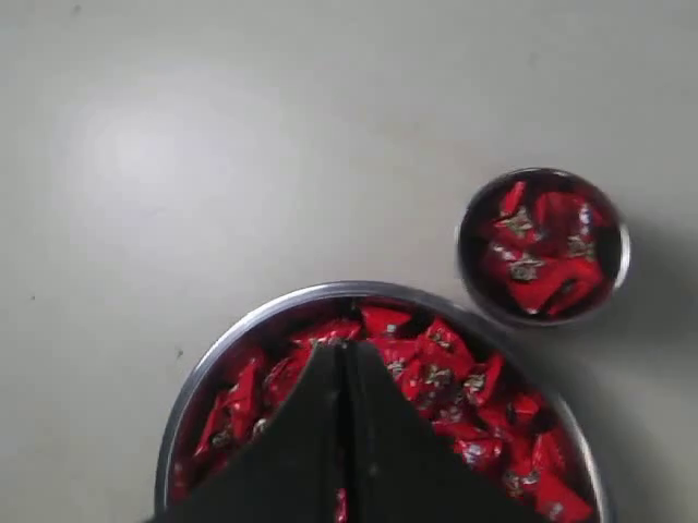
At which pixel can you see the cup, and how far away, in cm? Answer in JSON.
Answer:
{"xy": [542, 245], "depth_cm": 22.5}

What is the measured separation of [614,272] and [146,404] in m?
0.289

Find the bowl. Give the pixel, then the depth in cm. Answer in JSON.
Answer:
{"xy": [218, 360], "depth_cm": 30.3}

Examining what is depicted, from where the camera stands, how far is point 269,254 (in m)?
0.339

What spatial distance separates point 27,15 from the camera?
16.79 inches

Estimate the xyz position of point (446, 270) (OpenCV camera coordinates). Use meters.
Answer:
(0.056, 0.018, 0.306)

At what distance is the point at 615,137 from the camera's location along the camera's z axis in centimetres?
28.8

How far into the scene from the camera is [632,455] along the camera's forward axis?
26.9 cm

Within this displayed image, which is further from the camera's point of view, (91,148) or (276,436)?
(91,148)

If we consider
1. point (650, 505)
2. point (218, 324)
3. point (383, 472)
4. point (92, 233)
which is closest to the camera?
point (383, 472)

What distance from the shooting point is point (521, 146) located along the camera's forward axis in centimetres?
30.2

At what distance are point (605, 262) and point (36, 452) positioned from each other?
1.241 feet

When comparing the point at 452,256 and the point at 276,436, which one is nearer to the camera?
the point at 276,436

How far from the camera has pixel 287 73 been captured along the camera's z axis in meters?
0.352

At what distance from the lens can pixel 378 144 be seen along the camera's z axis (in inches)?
12.87

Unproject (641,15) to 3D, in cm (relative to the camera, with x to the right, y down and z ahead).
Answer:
(15.8, -12.0, 29.2)

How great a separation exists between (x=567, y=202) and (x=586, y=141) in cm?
8.7

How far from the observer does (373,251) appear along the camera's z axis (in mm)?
320

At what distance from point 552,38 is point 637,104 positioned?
0.059 metres
